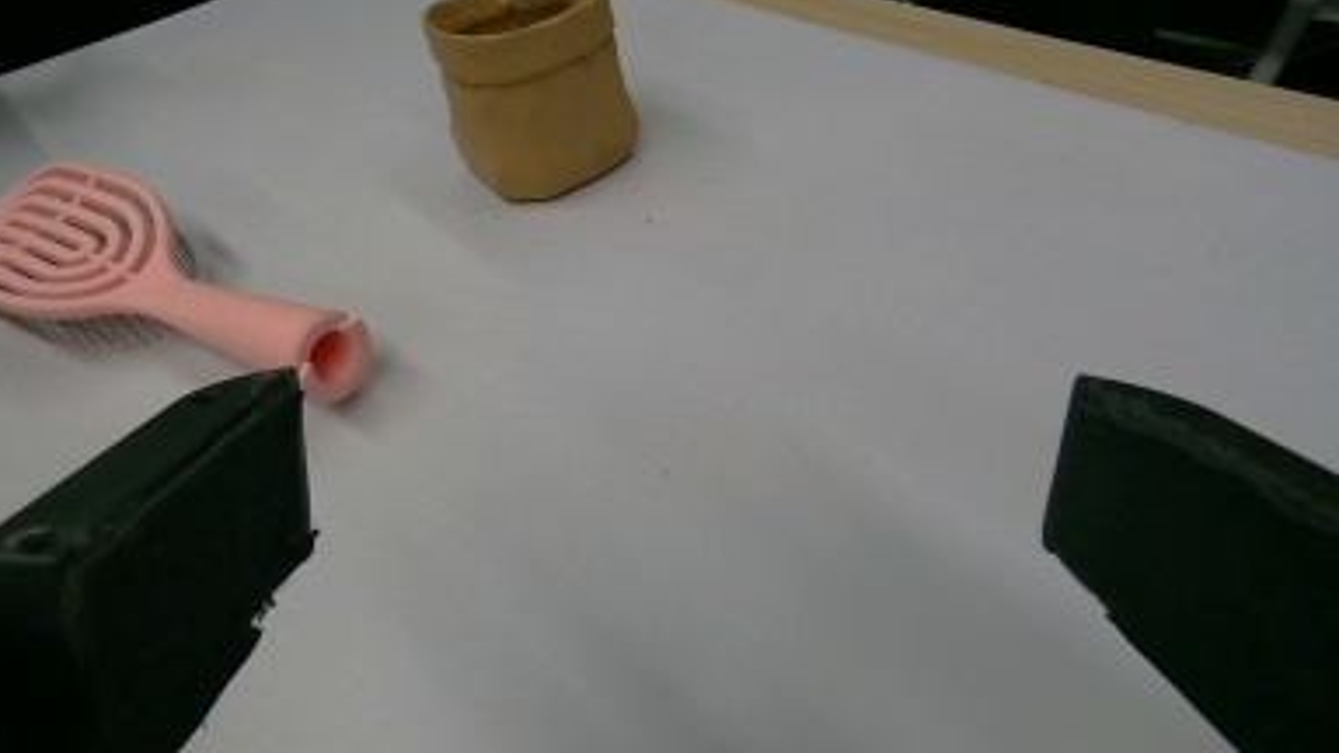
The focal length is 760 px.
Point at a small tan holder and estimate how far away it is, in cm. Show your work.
Position in the image: (545, 123)
Edge pixels: (453, 107), (618, 63)
Span in pixels = sqrt((618 - 453)^2 + (107 - 63)^2) = 171 px
Actual span ≈ 7.1 cm
Depth = focal length * actual span / span in pixels = 760 * 7.1 / 171 = 31.6 cm
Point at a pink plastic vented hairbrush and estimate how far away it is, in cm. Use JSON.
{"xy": [67, 259], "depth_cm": 29.6}
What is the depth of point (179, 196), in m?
0.377
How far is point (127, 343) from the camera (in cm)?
30.1
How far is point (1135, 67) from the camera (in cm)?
40.1
